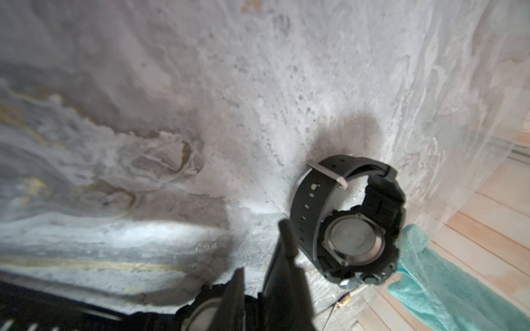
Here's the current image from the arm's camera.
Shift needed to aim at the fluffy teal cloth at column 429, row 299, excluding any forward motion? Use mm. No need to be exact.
206 to the right, 145 down
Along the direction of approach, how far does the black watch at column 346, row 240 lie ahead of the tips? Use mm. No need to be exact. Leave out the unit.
30
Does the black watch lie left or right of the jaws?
right
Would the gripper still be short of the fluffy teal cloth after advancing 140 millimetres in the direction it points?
No
